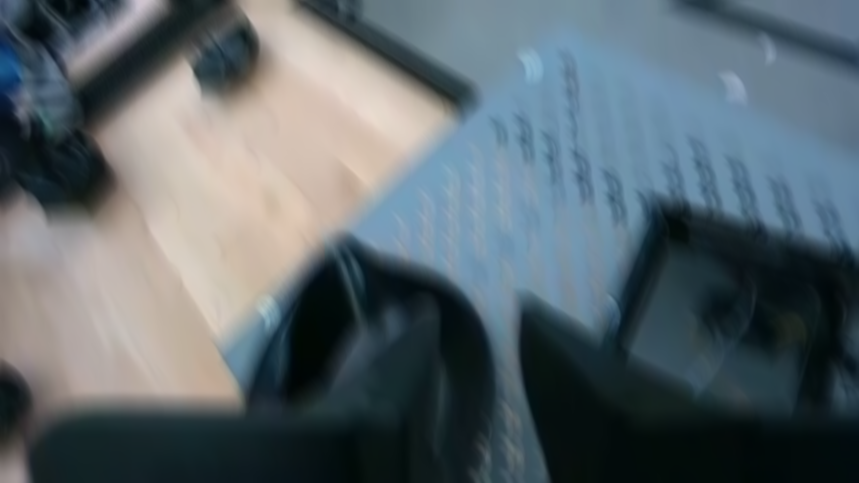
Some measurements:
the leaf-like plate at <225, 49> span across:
8cm.
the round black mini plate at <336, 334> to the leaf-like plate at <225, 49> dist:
48cm.
